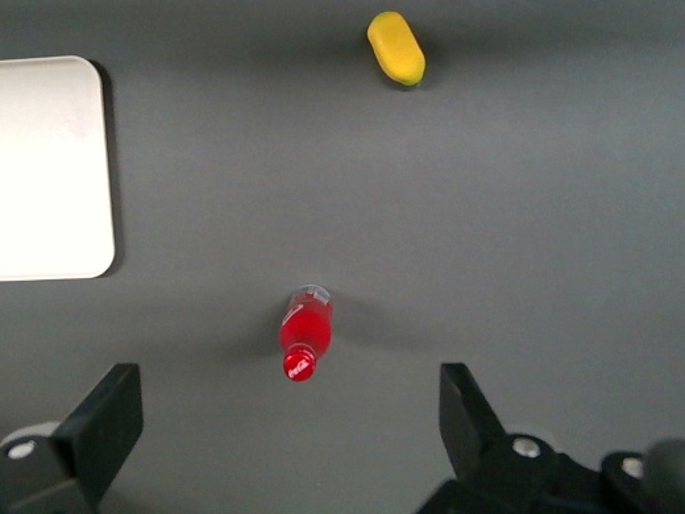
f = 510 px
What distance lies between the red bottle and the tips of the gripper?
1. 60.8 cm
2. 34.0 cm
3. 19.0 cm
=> 2
